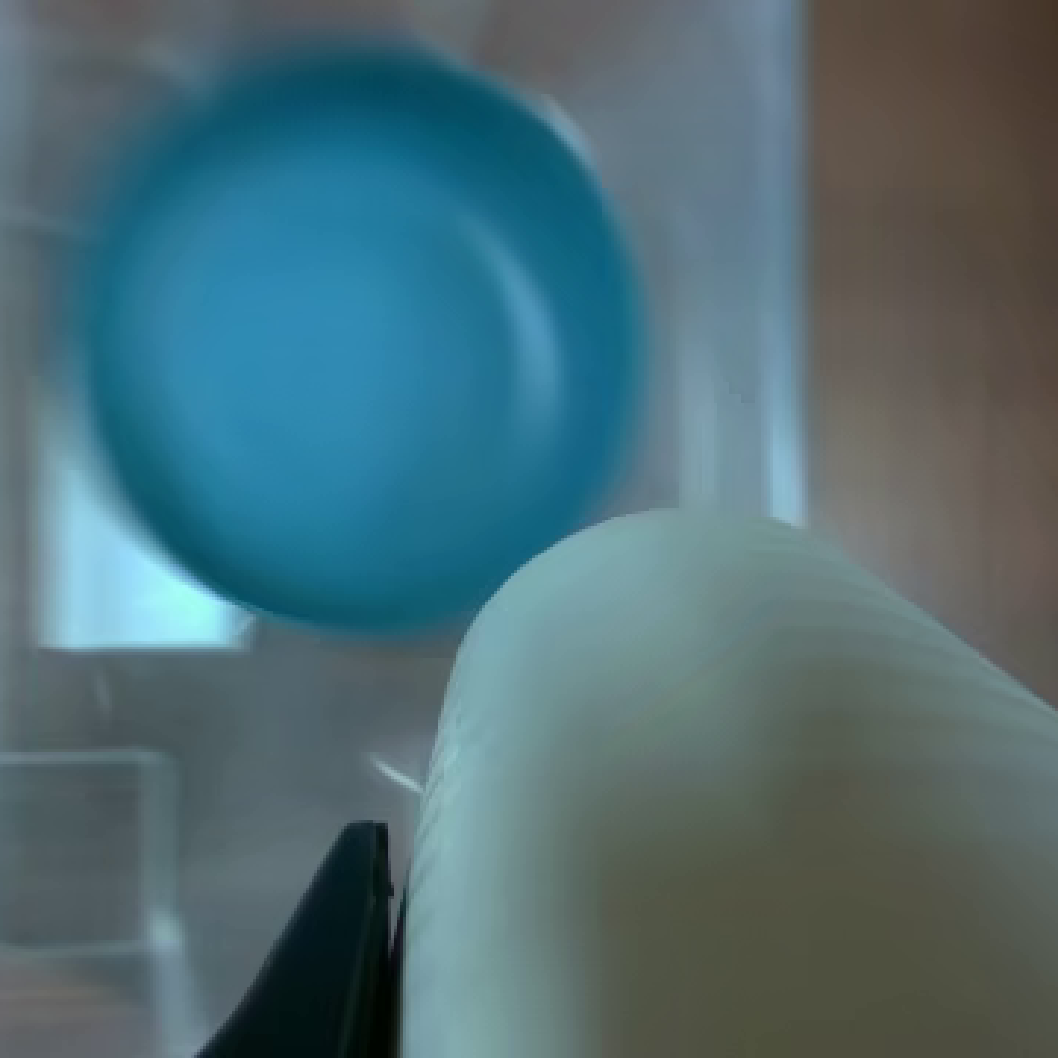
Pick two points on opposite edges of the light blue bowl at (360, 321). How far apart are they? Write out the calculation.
Physical size ≈ 21.3 cm
Edge pixels: (126, 497), (589, 174)
Size in pixels = √((589 - 126)² + (497 - 174)²) = 565 px
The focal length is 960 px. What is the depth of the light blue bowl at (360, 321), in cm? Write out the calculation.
Distance = focal length × physical size / size in pixels = 960 × 21.3 / 565 = 36.2 cm
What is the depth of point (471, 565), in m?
0.36
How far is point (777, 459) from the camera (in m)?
0.44
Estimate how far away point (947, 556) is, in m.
0.46
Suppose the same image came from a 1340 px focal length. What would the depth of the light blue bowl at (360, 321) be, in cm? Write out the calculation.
Distance = focal length × physical size / size in pixels = 1340 × 21.3 / 565 = 50.5 cm
